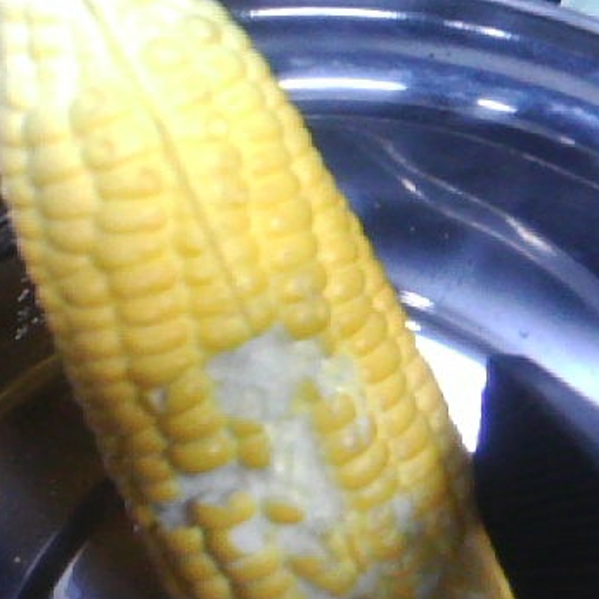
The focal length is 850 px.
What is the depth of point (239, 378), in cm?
9.6
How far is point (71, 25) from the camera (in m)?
0.09
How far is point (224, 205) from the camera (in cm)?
9.4
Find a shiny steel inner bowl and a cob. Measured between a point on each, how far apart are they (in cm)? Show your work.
Shiny steel inner bowl: pixel (575, 196), depth ~ 16.4 cm
Cob: pixel (283, 452), depth ~ 9.8 cm
Gap in the image plane ~ 6.8 cm
Depth gap = 16.4 - 9.8 = 6.6 cm
Total distance = sqrt(gap in the image plane**2 + depth gap**2) = sqrt(6.8**2 + 6.6**2) = 9.5 cm
